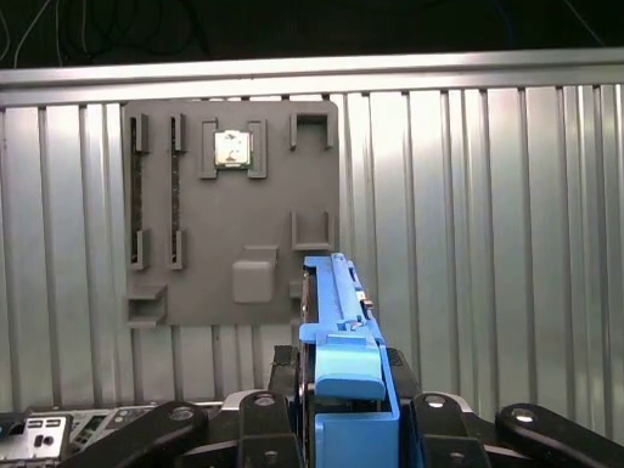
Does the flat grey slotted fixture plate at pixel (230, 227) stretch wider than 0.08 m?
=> Yes.
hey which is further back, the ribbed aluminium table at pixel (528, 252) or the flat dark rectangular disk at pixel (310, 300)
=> The farther one is the ribbed aluminium table.
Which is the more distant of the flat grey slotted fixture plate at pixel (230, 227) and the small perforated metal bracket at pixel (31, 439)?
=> That would be the flat grey slotted fixture plate.
